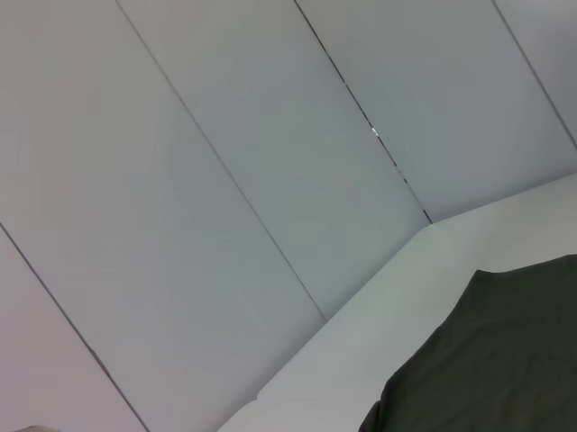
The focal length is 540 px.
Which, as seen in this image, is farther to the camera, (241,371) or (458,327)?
(241,371)

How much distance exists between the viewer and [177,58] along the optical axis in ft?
3.28

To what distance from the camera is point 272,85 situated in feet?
3.64

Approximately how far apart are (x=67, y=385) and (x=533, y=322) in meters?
0.64

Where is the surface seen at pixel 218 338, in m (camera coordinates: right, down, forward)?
(-0.129, 0.208, 0.940)

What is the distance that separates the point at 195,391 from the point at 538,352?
0.56m

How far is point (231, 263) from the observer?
98.2cm

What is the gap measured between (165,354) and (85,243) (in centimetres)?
21.7

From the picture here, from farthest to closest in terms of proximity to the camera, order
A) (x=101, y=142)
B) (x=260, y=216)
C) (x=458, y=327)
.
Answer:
1. (x=260, y=216)
2. (x=101, y=142)
3. (x=458, y=327)

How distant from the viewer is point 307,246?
1.08 metres

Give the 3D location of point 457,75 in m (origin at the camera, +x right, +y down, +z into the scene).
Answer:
(0.308, -0.270, 1.035)

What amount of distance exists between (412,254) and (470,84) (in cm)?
34.9

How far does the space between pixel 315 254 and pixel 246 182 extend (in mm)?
201

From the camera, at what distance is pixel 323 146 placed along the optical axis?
1.16 meters

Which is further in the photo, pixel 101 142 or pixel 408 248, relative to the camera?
pixel 408 248

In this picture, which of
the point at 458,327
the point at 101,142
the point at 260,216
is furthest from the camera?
the point at 260,216

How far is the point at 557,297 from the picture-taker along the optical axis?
0.62 meters

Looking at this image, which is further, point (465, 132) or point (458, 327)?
point (465, 132)

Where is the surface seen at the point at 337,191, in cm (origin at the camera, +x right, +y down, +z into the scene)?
(9.3, -5.7, 115.3)

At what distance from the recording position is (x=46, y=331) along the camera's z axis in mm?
799

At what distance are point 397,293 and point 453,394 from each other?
0.40m

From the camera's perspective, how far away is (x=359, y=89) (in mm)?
1210

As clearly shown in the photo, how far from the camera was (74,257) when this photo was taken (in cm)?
84.0
